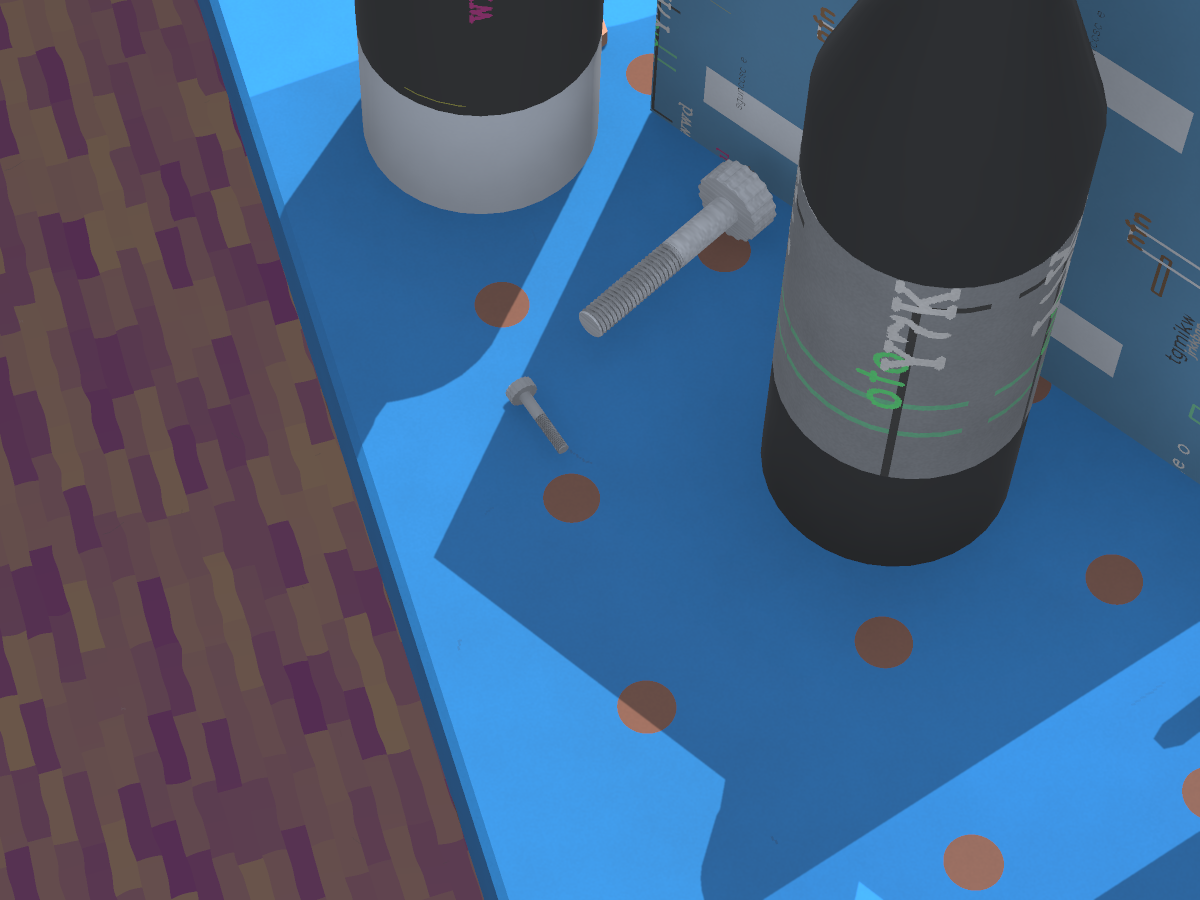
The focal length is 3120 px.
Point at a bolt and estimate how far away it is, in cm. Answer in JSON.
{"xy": [524, 396], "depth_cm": 74.5}
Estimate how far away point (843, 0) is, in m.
0.706
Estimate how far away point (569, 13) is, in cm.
72.6
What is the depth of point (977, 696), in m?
0.712
